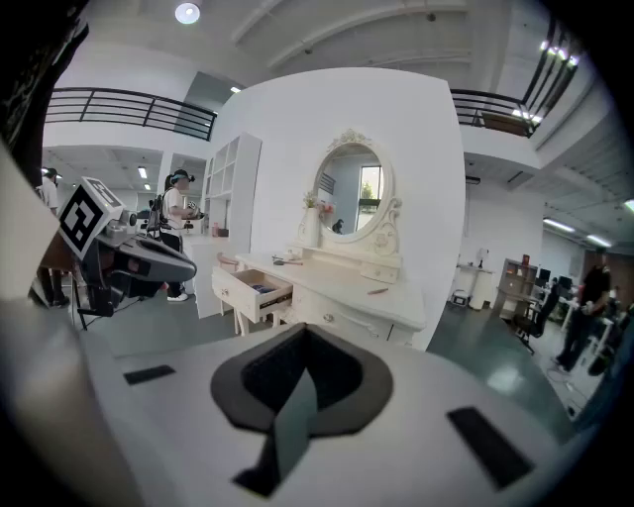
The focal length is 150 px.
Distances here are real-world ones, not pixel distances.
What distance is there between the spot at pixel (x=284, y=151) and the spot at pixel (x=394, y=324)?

144.2 centimetres.

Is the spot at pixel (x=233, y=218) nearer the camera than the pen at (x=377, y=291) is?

No.

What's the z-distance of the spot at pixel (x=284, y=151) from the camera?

116.3 centimetres.

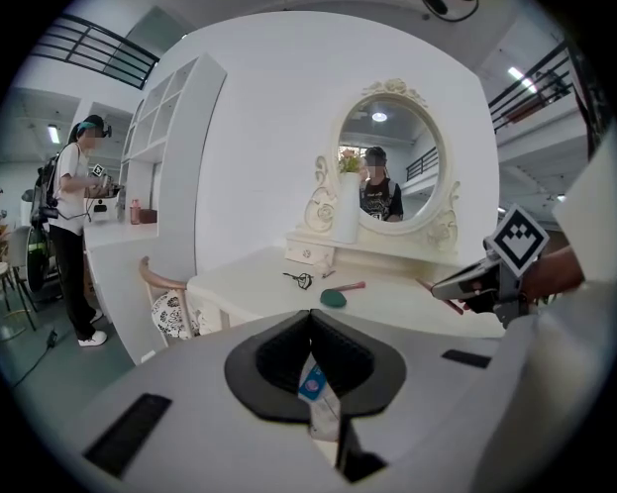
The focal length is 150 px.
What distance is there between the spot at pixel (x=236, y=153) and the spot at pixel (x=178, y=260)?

69.2 centimetres.

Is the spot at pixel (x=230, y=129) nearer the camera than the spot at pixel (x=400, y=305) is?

No.

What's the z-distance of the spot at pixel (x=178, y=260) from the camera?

71.6 centimetres.

